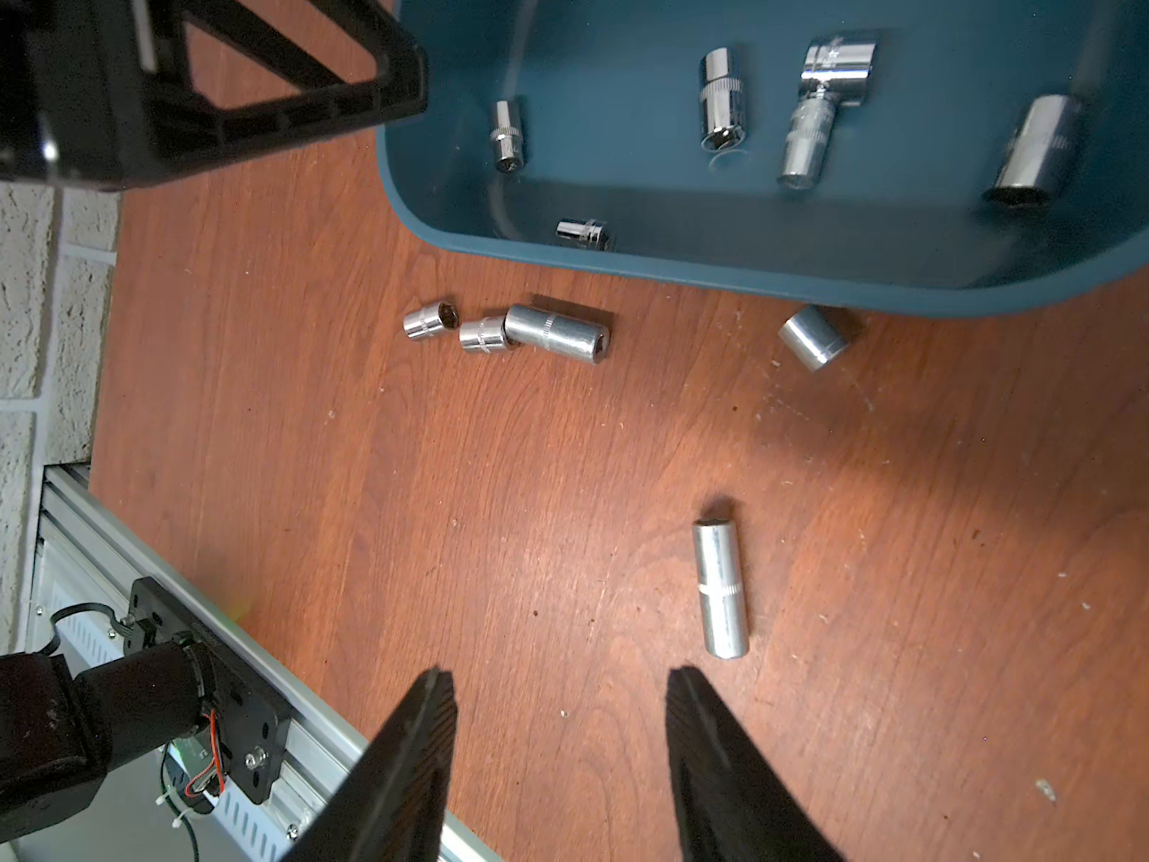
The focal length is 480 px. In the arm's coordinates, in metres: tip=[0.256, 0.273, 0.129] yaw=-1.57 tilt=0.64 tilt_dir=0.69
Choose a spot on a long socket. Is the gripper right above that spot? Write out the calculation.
Long socket: at (722, 590)
Spot straight below the gripper: (694, 560)
Error right in the image ≈ 0.013 m
Error up in the image ≈ -0.006 m
Image right, in the arm's axes = (cos(yaw), sin(yaw)) = (cos(-1.57), sin(-1.57)) = (0.001, -1.000)
Image up, in the arm's axes = (-sin(yaw), cos(yaw)) = (1.000, 0.001)
Move = error right × image right + error up × image up = 0.013 × (0.001, -1.000) + (-0.006) × (1.000, 0.001) = (-0.006, -0.013) m
Target = tip + move = (0.256, 0.273) + (-0.006, -0.013) = (0.250, 0.260) m
Length of the move = √((-0.006)² + (-0.013)²) = 0.014 m
Lined up (within 0.02 m)? 0.014 < 0.02, so yes
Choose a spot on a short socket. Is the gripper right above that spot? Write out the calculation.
Short socket: at (813, 335)
Spot straight below the gripper: (694, 560)
Error right in the image ≈ 0.045 m
Error up in the image ≈ 0.082 m
Image right, in the arm's axes = (cos(yaw), sin(yaw)) = (cos(-1.57), sin(-1.57)) = (0.001, -1.000)
Image up, in the arm's axes = (-sin(yaw), cos(yaw)) = (1.000, 0.001)
Move = error right × image right + error up × image up = 0.045 × (0.001, -1.000) + 0.082 × (1.000, 0.001) = (0.082, -0.045) m
Target = tip + move = (0.256, 0.273) + (0.082, -0.045) = (0.338, 0.228) m
Length of the move = √(0.082² + (-0.045)²) = 0.094 m
Lined up (within 0.02 m)? 0.094 ≥ 0.02, so no
